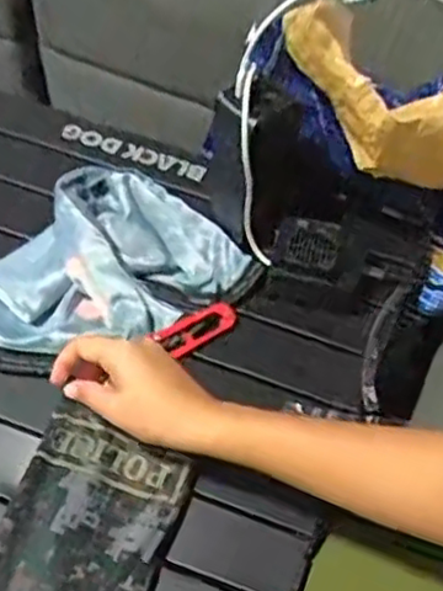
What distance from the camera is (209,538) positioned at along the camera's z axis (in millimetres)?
528

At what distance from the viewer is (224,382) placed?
0.620 meters

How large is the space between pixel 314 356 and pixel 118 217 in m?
0.206

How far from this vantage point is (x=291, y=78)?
2.358ft

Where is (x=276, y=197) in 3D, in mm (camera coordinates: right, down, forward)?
(48, -79, 690)

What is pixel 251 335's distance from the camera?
0.647m

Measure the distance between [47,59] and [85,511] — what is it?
2.882 ft

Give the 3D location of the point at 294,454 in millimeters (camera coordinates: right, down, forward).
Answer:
(47, 102, 477)

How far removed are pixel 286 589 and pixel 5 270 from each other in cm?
34.1

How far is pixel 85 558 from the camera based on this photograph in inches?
19.80

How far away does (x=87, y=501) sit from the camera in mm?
524

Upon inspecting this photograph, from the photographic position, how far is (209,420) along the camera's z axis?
0.502 metres

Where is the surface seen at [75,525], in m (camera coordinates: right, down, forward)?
(-0.102, 0.159, 0.514)

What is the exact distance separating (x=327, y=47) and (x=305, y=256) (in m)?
0.156

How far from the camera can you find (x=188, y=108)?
3.809 ft

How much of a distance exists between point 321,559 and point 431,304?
289 mm

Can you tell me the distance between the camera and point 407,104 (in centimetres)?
70.1
